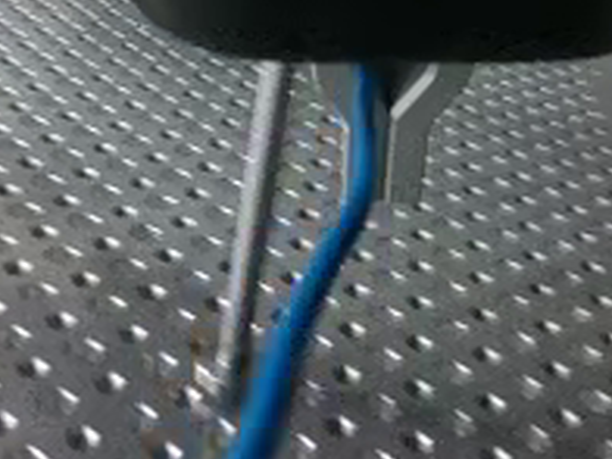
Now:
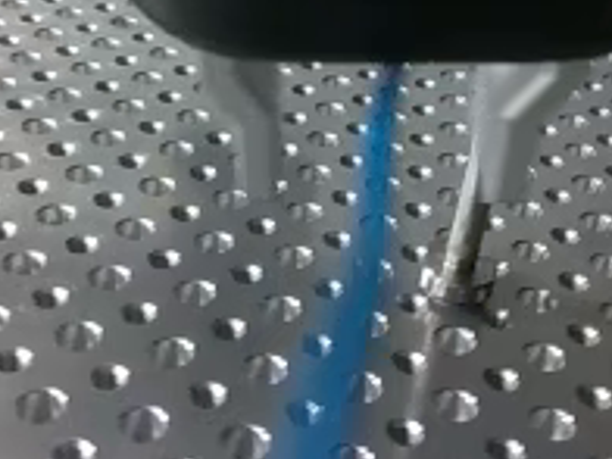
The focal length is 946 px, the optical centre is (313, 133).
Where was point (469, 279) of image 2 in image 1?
[242, 376]
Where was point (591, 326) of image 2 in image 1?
[349, 418]
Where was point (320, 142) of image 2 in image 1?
[145, 235]
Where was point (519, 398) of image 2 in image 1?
out of view
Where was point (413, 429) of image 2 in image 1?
out of view
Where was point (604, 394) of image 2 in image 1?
out of view
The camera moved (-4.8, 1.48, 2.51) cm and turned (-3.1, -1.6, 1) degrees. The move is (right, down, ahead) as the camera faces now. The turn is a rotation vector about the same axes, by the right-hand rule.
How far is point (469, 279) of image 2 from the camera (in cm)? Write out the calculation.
Same point in image 1: (242, 376)
Lens distortion: small
Without the rotation = (242, 376) rotated by (3.1, 1.6, -1) degrees = (273, 323)
Disparity in x = 273 - 469 = -196 px
Pixels from centre = 273 - 313 = -40 px
Depth = (focal length × move right - pixels from centre × move ahead) / disparity = (946 × (-4.8) - (-40) × 2.51) / (-196) = (-4540.8 - (-100.4)) / (-196) = -4440.4 / (-196) = 22.7 cm
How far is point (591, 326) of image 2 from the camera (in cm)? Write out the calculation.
Same point in image 1: (349, 418)
Lens distortion: small
Without the rotation = (349, 418) rotated by (3.1, 1.6, -1) degrees = (379, 363)
Disparity in x = 379 - 591 = -212 px
Pixels from centre = 379 - 313 = 66 px
Depth = (focal length × move right - pixels from centre × move ahead) / disparity = (946 × (-4.8) - 66 × 2.51) / (-212) = (-4540.8 - 165.66) / (-212) = -4706.46 / (-212) = 22.2 cm
